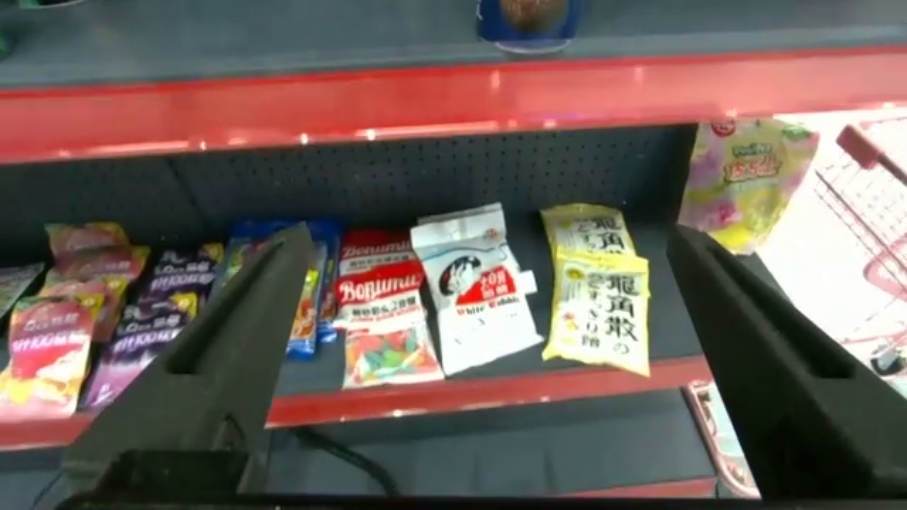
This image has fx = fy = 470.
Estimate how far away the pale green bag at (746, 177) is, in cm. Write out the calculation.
Physical size ≈ 16.3 cm
Edge pixels: (693, 151), (789, 199)
Size in the image = √((789 - 693)² + (199 - 151)²) = 107 px
Distance from the camera = focal length · physical size / size in the image = 470 · 16.3 / 107 = 71.6 cm
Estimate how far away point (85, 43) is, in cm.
30.7
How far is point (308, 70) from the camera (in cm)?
27.4
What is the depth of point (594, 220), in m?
0.753
